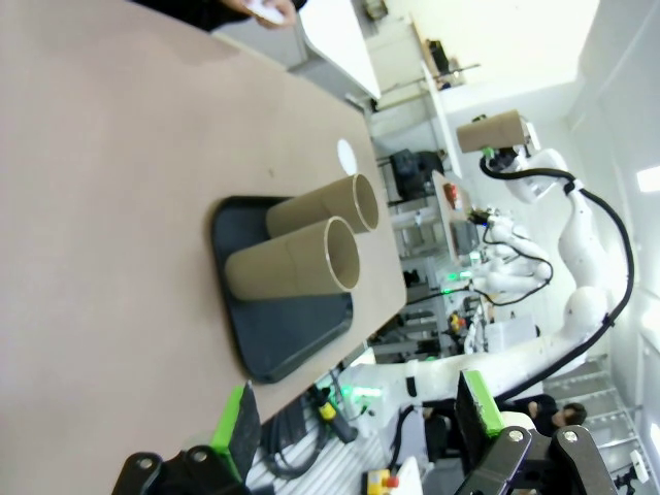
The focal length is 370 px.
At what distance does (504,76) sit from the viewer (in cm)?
333.5

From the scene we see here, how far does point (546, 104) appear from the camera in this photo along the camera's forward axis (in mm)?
3594

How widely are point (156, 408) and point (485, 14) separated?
5433 millimetres

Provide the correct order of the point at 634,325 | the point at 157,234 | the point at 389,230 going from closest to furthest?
the point at 157,234, the point at 389,230, the point at 634,325

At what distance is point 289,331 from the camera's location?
1.858 feet

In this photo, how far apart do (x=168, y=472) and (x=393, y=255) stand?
101.6 cm

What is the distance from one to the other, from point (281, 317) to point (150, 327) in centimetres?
23.1

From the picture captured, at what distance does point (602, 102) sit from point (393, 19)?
3.21 m

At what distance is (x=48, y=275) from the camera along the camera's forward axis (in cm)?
26.6

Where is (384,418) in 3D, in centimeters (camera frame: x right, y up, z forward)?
(14.9, -45.8, 96.7)

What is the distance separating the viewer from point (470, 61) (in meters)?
4.19

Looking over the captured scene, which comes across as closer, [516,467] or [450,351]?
[516,467]

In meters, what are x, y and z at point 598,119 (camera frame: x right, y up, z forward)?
(2.871, 1.436, 3.106)

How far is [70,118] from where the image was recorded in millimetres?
301

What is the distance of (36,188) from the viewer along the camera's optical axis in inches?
10.38

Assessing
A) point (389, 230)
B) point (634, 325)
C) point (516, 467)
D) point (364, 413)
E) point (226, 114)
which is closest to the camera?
point (516, 467)

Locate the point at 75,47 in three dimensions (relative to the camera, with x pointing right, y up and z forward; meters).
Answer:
(-0.284, 0.229, 0.303)

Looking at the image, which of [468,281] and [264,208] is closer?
[264,208]

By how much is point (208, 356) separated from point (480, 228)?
2.30 meters

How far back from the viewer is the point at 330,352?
65.4cm

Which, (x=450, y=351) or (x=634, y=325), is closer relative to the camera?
(x=450, y=351)

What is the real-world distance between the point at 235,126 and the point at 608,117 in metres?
3.93

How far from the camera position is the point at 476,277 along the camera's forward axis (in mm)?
2326
